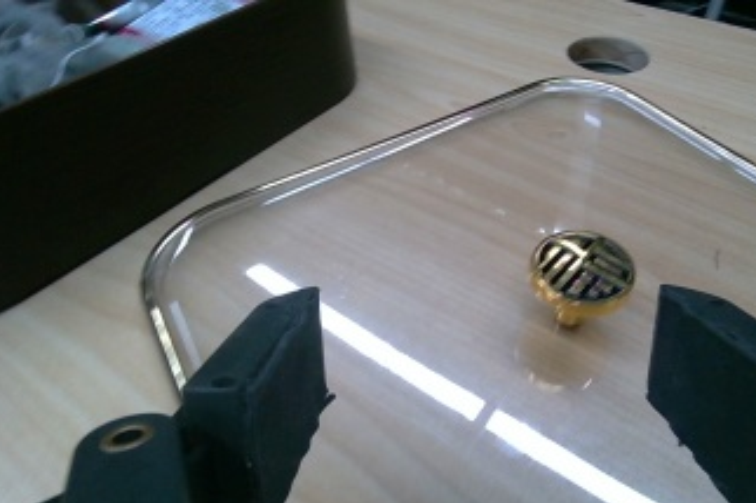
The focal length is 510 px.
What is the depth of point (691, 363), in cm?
8.6
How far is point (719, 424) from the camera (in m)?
0.079
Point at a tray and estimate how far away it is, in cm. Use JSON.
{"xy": [496, 454], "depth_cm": 15.1}
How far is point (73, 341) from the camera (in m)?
0.179
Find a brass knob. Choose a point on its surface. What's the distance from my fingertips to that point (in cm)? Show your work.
Where the fingertips would meet: at (483, 311), depth ≈ 11.2 cm
Brass knob: at (583, 276), depth ≈ 15.9 cm
Ahead = object depth − fingertip depth = 15.9 − 11.2 = 4.7 cm
Right of the fingertips ≈ 3.5 cm
Down from the fingertips ≈ -0.8 cm
Straight-line distance = √(ahead² + right² + down²) = √(4.7² + 3.5² + (-0.8)²) = 5.9 cm
